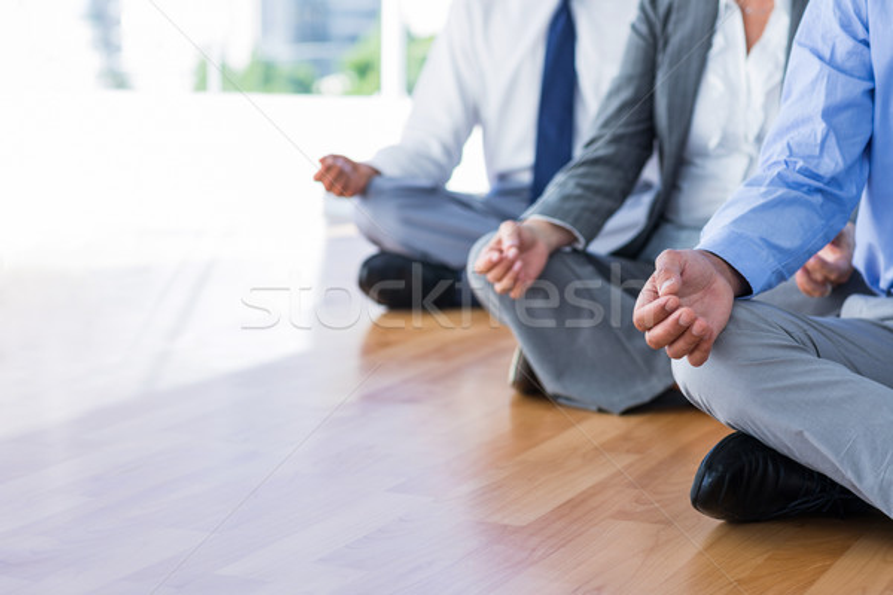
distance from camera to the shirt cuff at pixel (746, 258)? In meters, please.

approx. 2.00 m

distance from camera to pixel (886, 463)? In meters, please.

approx. 1.90 m

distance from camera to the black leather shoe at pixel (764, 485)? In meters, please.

approx. 2.02 m

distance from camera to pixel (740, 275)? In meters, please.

approx. 2.01 m

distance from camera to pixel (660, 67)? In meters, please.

approx. 2.68 m

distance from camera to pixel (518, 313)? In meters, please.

approx. 2.61 m

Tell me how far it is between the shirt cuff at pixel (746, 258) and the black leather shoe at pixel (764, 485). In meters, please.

approx. 0.26 m

